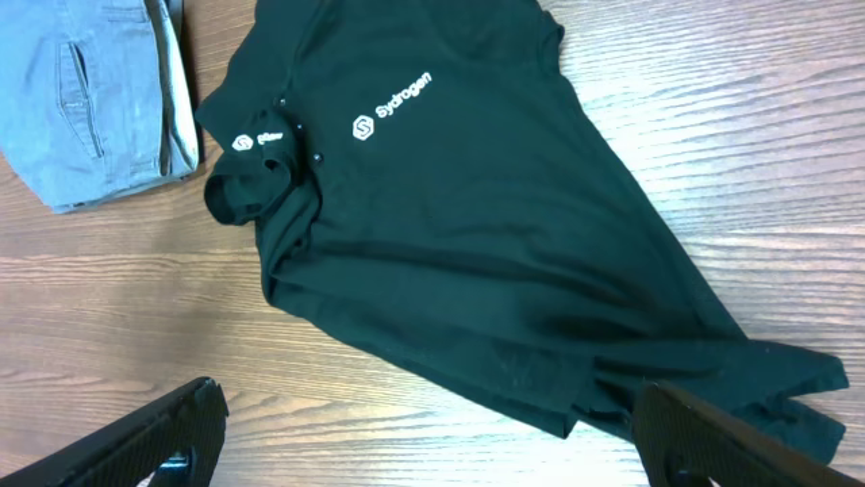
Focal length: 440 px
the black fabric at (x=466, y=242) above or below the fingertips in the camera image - Above.
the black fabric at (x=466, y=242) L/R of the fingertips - Right.
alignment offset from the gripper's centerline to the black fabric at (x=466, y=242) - 33 mm right, then 98 mm down.
